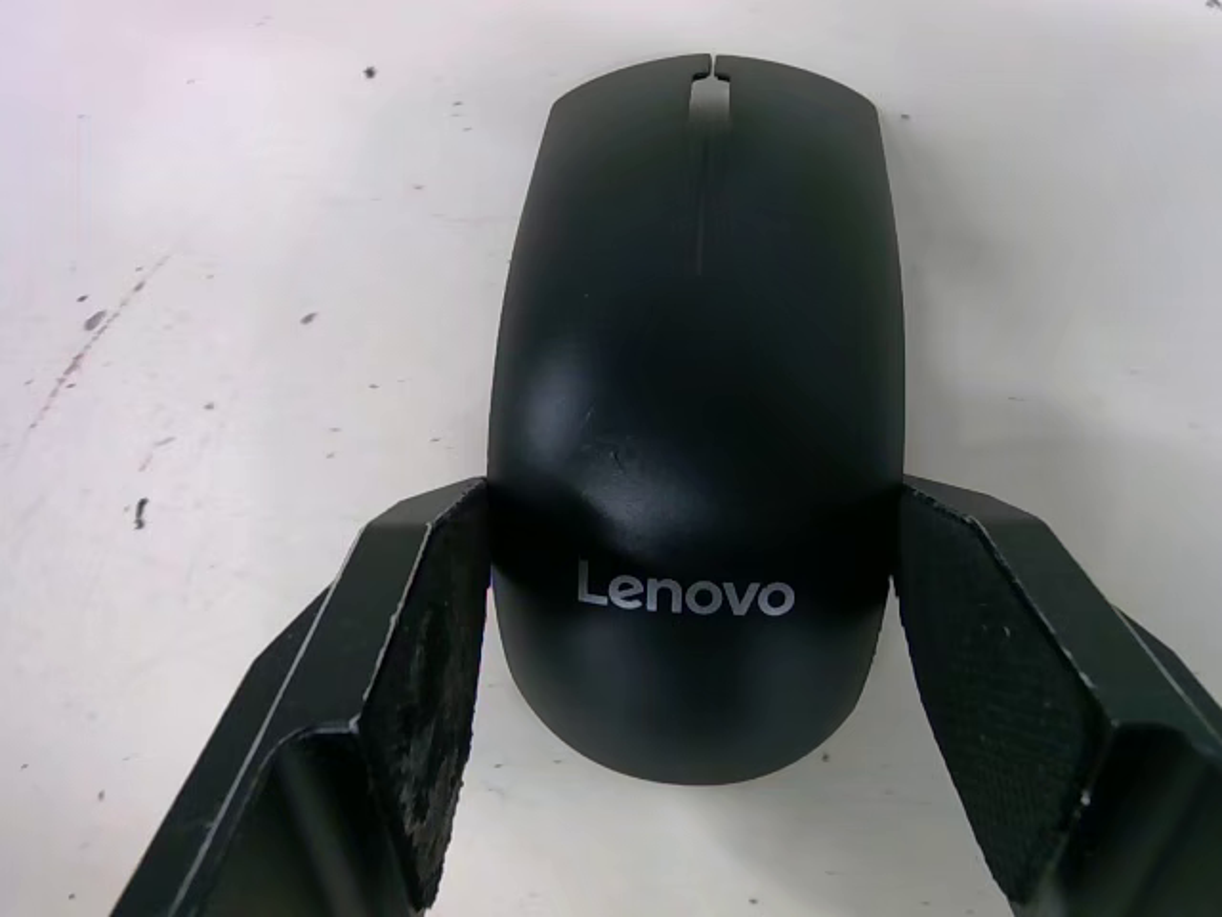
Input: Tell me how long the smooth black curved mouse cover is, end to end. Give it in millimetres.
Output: Approx. 95 mm.
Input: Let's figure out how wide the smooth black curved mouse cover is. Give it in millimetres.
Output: Approx. 55 mm.
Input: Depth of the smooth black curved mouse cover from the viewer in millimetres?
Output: Approx. 90 mm.
